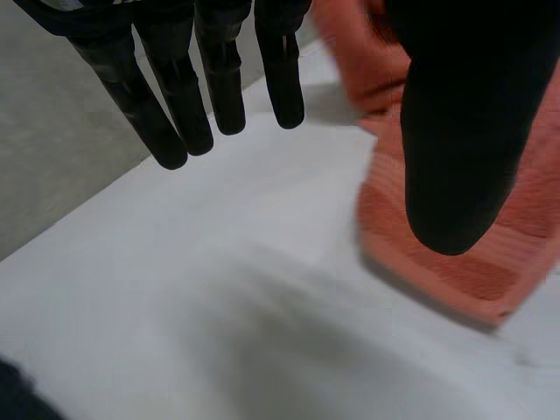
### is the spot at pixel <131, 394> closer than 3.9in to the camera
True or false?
False.

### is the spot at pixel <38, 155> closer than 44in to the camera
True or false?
True.

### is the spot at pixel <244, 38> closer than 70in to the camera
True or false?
True.

